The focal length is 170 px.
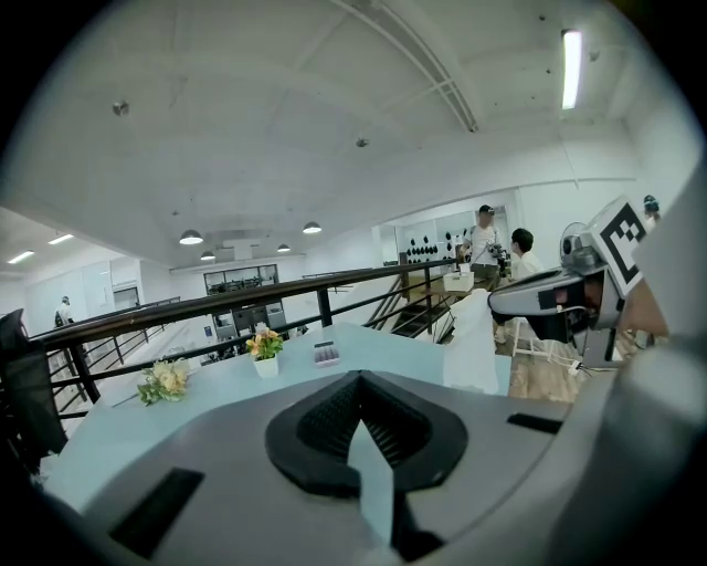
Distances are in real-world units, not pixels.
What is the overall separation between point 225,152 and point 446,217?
5.318m

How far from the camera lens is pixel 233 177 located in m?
2.689

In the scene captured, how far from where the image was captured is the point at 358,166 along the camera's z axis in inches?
130.87

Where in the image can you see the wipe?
(476, 343)

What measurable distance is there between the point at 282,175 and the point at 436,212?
3.969 metres

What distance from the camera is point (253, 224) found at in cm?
463.0

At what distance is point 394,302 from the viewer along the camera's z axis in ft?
11.792

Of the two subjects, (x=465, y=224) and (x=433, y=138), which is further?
(x=465, y=224)

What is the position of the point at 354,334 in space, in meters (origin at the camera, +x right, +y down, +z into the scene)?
(-0.012, 0.216, 0.739)

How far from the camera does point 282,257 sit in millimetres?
6079

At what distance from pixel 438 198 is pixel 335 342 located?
3364 millimetres

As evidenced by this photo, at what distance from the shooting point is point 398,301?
3.699m

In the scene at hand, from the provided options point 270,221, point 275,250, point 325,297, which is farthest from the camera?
point 275,250

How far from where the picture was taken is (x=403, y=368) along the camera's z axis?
43.6cm

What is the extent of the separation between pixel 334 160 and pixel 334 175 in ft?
1.554

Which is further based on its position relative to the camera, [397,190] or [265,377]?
[397,190]

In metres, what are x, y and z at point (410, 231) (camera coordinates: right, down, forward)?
(1.674, -1.719, 4.939)

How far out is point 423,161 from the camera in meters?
2.773
